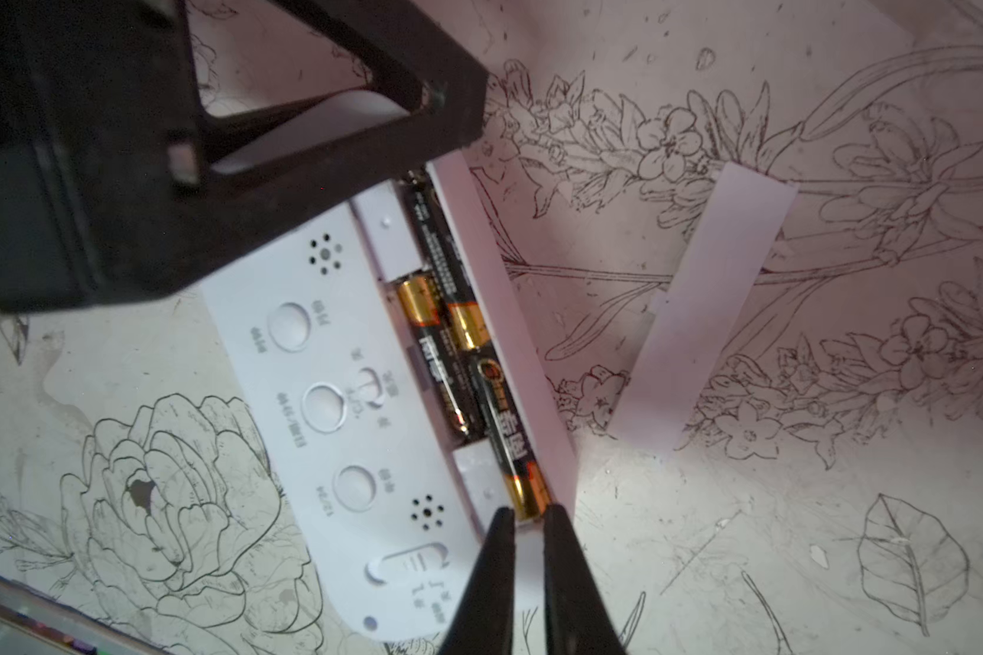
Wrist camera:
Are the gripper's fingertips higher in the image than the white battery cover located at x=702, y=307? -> No.
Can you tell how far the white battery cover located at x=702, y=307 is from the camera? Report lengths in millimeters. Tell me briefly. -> Approximately 134 mm.
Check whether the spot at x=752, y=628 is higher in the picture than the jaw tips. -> No.
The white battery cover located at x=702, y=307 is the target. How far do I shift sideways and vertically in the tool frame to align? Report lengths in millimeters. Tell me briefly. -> Move 57 mm to the right and 27 mm up.
